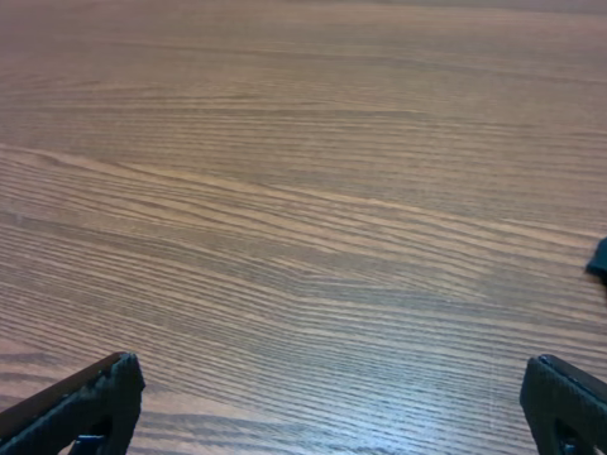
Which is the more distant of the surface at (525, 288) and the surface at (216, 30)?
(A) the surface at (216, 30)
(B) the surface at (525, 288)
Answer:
A
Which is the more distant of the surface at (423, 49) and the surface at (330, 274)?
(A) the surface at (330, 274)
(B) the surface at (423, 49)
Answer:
B
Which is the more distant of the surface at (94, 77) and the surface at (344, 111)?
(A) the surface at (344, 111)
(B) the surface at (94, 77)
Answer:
B
